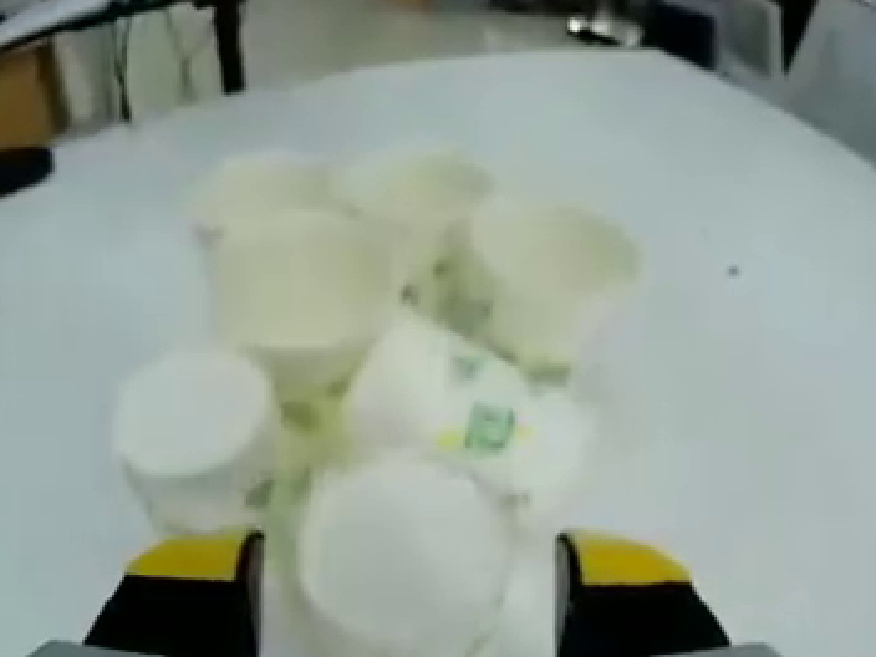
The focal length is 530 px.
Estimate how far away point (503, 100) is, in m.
0.561
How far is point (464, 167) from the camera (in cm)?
25.2
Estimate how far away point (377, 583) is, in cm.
10.5
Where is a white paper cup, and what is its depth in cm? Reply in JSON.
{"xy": [543, 270], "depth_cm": 19.3}
